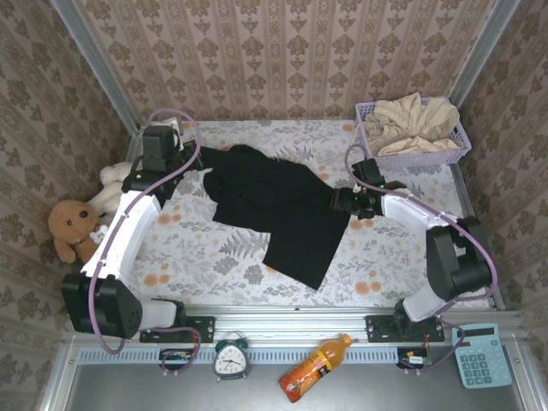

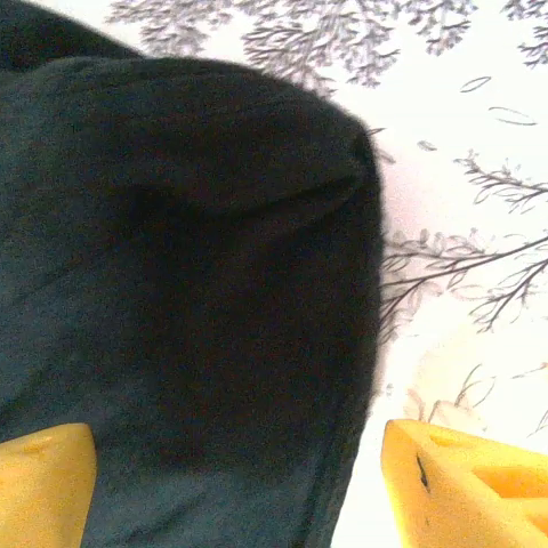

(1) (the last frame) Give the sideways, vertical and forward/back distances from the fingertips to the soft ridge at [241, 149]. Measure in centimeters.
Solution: In the end effector's own frame, reaching the soft ridge at [241, 149] takes a move of 0.1 centimetres to the right, 5.6 centimetres up and 2.5 centimetres forward.
